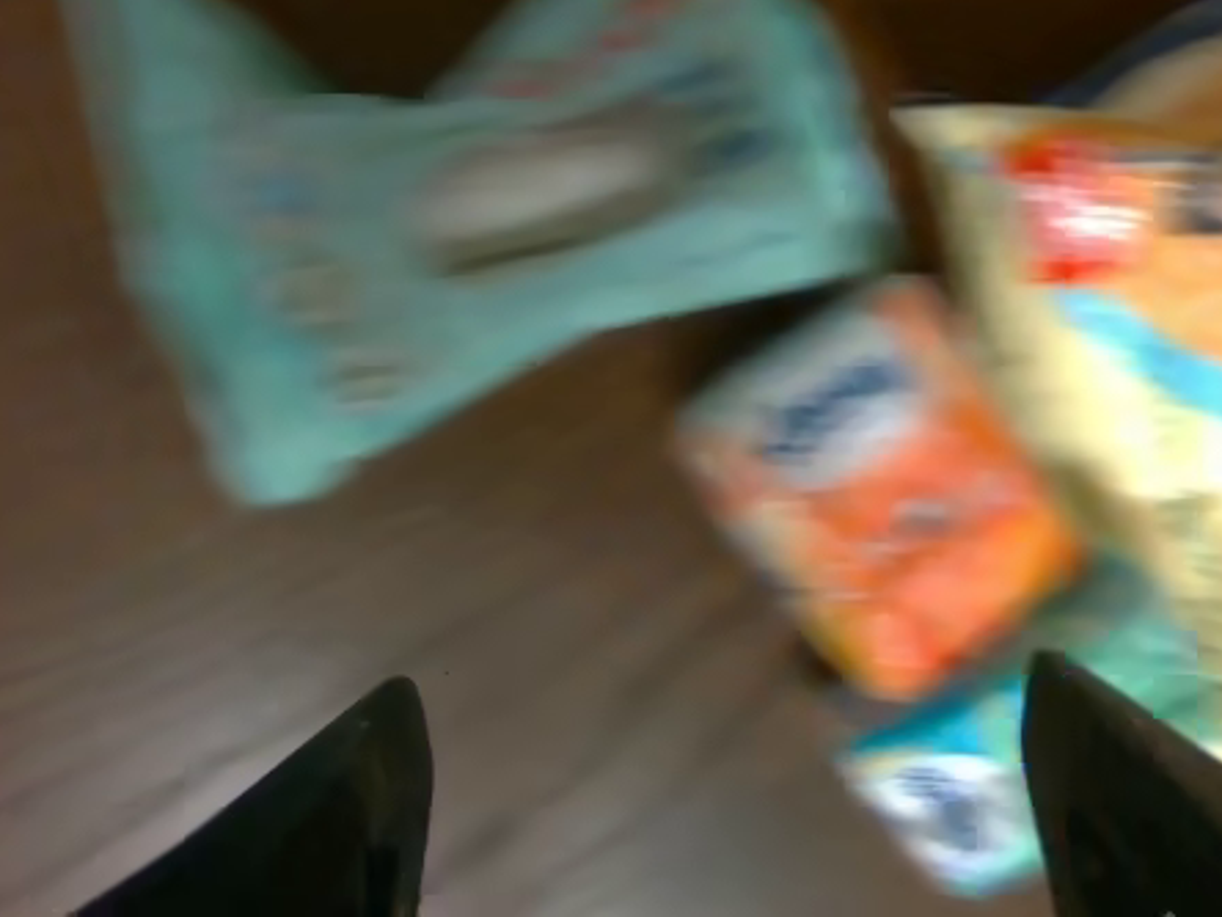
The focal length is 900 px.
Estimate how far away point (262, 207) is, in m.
0.130
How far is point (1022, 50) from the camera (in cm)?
20.2
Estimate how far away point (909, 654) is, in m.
0.186
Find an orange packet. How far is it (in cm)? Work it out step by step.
Location: (873, 491)
Opposite edges: (785, 338), (981, 648)
Size in pixels = √((981 - 785)² + (648 - 338)²) = 367 px
True size ≈ 7.7 cm
Distance from the camera = focal length · true size / size in pixels = 900 · 7.7 / 367 = 18.9 cm
